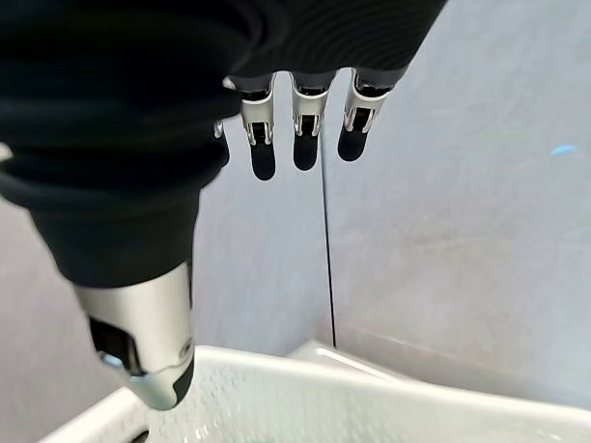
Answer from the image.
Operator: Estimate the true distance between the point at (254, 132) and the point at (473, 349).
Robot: 0.506 metres
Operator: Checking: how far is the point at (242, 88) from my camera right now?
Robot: 0.125 metres
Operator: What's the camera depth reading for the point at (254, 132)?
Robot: 0.173 metres
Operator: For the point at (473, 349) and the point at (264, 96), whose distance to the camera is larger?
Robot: The point at (473, 349)
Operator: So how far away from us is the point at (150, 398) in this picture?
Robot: 0.078 metres
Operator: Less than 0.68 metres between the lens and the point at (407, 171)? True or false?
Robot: True
